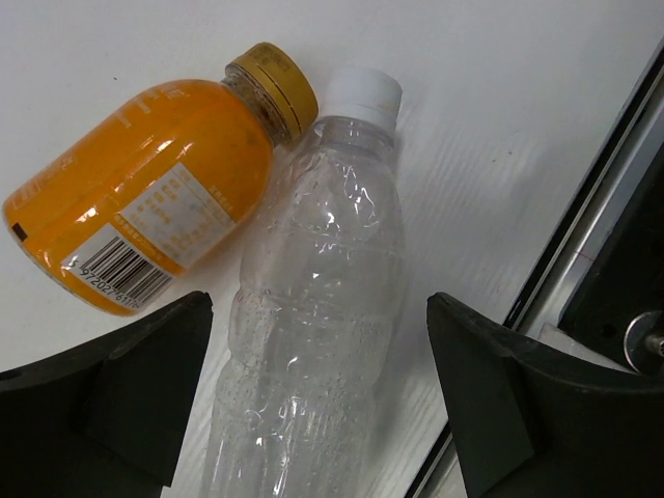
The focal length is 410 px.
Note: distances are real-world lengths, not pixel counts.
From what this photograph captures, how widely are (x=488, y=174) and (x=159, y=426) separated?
0.527 ft

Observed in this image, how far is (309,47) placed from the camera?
0.192 metres

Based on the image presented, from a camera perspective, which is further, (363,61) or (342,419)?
(363,61)

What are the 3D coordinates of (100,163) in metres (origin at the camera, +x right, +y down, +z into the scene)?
(-0.078, -0.030, 0.133)

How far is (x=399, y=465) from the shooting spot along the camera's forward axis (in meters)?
0.186

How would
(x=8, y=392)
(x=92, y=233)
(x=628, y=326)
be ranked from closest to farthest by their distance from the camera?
(x=8, y=392)
(x=92, y=233)
(x=628, y=326)

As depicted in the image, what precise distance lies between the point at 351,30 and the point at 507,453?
7.24 inches

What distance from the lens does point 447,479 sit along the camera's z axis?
0.599 feet

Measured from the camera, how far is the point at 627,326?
17.0 cm

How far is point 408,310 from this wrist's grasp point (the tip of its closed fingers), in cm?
5.4

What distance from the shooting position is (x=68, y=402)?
0.073 meters

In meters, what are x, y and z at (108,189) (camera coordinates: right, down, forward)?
(-0.074, -0.021, 0.131)

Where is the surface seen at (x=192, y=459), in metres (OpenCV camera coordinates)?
(-0.070, 0.100, 0.197)

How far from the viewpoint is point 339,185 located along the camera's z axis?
13.8 centimetres

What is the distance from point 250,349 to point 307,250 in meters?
0.040

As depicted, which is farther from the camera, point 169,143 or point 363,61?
point 363,61

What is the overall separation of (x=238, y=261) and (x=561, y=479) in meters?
0.157

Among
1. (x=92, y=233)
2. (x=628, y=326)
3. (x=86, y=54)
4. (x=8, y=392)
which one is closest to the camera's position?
(x=8, y=392)

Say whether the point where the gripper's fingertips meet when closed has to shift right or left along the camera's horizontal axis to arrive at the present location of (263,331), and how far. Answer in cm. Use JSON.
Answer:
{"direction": "left", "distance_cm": 1.9}

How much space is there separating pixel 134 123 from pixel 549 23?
0.179 metres

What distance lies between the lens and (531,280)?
18.1 centimetres

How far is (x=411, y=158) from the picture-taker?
7.34 inches

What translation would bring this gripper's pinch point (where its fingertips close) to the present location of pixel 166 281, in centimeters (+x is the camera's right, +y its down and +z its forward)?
(-5.8, -0.6, 0.4)

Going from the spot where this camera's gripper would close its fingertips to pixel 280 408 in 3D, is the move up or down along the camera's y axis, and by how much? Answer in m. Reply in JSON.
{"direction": "down", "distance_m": 0.035}

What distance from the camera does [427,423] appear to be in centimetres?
18.4

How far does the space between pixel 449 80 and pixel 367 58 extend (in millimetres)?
39

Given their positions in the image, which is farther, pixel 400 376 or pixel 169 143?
pixel 400 376
